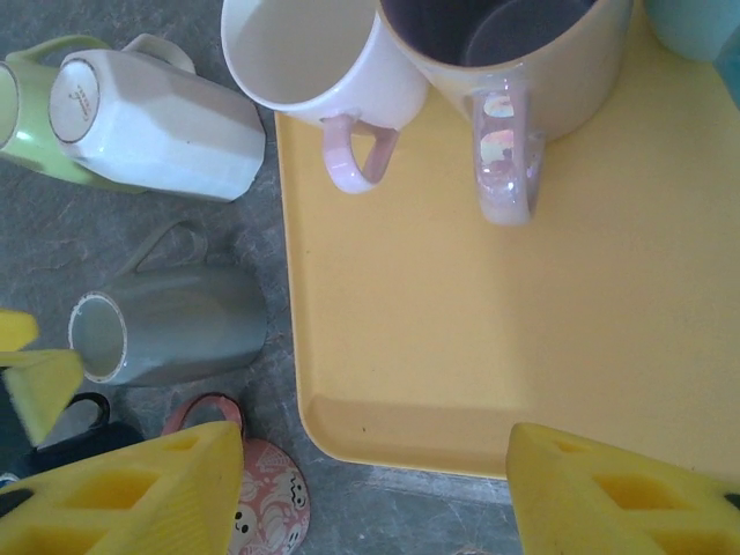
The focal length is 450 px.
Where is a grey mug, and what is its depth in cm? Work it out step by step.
Position in the image: (186, 323)
Edge pixels: (106, 383), (234, 268)
Size in the image = √((234 - 106)² + (383 - 268)²) = 172 px
Actual size ≈ 11.3 cm
Distance from the camera = focal length × actual size / size in the image = 450 × 11.3 / 172 = 29.6 cm
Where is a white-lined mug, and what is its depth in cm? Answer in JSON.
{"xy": [322, 63], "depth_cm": 25.4}
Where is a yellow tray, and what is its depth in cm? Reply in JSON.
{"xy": [448, 328], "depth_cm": 26.9}
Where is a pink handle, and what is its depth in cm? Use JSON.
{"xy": [353, 179], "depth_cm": 20.2}
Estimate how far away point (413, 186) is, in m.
0.277
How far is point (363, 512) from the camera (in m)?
0.299
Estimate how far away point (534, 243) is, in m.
0.247
